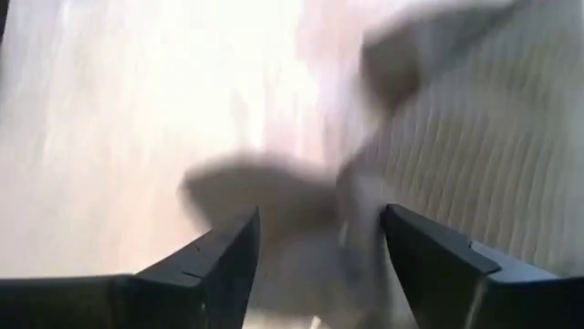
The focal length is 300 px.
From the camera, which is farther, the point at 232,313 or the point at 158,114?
the point at 158,114

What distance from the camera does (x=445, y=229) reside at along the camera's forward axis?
83 mm

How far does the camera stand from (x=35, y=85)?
0.241 metres

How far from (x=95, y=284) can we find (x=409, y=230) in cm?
7.7

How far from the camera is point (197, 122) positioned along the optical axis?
0.750 ft

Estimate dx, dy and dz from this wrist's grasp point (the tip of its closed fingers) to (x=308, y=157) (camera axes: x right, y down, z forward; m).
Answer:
(-0.001, -0.024, 0.110)

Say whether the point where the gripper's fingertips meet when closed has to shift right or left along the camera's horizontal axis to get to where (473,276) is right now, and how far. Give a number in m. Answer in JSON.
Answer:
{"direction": "right", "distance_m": 0.026}

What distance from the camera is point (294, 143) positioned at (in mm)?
221

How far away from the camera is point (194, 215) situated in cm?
21.5

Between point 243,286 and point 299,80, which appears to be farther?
point 299,80

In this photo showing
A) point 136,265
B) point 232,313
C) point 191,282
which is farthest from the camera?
point 136,265

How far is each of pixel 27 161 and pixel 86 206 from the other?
2.50 inches

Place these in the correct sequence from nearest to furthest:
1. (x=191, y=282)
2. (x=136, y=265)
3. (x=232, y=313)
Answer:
(x=191, y=282) < (x=232, y=313) < (x=136, y=265)

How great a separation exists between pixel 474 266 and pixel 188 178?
0.198 metres

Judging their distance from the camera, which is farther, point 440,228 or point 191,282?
point 440,228

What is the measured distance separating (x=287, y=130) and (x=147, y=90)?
11.9 cm

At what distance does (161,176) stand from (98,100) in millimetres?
85

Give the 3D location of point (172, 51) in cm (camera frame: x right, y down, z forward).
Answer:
(-10.1, -9.3, 24.0)

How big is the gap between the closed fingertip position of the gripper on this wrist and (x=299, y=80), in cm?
14.7

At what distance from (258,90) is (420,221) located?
0.174 metres

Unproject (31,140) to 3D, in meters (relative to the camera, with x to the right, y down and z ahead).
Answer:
(-0.211, -0.020, 0.233)

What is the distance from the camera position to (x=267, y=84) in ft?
0.757

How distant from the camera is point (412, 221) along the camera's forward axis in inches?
3.48

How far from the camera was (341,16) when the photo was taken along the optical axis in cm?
23.7

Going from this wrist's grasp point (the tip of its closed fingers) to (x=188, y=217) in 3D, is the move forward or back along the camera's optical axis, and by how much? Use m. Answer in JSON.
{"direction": "forward", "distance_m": 0.107}

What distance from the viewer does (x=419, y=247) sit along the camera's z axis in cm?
8.1

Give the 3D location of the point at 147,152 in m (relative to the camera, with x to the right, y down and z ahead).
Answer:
(-0.115, -0.010, 0.226)
